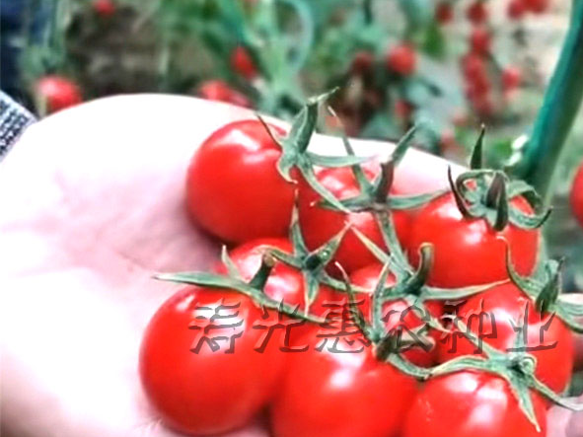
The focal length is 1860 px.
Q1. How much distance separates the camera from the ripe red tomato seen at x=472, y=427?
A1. Approx. 35.8 cm.

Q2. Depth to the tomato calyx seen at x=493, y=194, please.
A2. Approx. 38.0 cm.

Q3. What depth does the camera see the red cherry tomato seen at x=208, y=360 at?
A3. Approx. 36.9 cm.

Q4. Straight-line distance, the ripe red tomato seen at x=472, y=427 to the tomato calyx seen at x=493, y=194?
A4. Approx. 5.2 cm.

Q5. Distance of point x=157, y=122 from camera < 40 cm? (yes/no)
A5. No.

